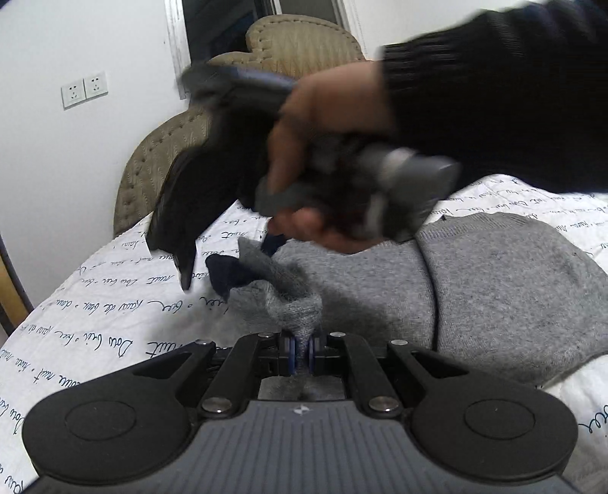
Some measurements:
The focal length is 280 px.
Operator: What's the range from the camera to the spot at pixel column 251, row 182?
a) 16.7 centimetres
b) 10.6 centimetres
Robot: a)
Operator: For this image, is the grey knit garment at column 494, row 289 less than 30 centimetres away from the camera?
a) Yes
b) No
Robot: a)
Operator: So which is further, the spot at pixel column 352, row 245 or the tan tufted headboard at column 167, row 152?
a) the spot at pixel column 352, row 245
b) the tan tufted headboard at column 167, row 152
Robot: b)
